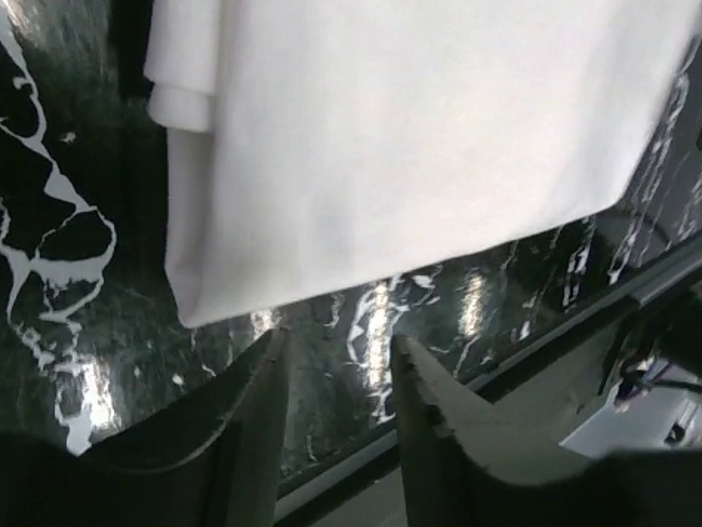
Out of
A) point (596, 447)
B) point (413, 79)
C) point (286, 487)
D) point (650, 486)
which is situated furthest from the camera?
point (596, 447)

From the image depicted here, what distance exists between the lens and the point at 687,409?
0.834m

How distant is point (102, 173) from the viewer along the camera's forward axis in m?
0.135

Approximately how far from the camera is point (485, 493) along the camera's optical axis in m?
0.046

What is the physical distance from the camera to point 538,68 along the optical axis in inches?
6.79

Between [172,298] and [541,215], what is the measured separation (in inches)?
5.60

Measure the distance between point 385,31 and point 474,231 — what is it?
3.34 inches

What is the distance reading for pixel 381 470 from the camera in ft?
0.993

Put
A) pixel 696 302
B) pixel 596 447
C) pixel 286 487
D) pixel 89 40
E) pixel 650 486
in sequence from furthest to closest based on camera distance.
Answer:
1. pixel 596 447
2. pixel 696 302
3. pixel 286 487
4. pixel 89 40
5. pixel 650 486

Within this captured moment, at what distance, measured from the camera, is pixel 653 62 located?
0.235 m

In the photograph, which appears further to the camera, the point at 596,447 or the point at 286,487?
the point at 596,447

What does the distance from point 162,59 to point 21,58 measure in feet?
0.092

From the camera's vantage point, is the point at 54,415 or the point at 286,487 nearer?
the point at 54,415

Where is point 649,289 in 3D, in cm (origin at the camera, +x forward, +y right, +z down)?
(46.9, 24.3, 2.1)

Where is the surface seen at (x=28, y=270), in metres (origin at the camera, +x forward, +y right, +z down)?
(0.133, -0.075, 0.002)

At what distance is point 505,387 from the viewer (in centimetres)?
36.0

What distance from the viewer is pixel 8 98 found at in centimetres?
11.5

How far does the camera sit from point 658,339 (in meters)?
0.498

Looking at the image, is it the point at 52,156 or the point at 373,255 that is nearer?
the point at 52,156

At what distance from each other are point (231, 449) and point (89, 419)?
4.37 inches

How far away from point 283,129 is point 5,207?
63mm

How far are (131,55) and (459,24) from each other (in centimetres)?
7.8

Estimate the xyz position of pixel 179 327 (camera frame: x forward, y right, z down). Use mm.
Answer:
(170, -51, 19)
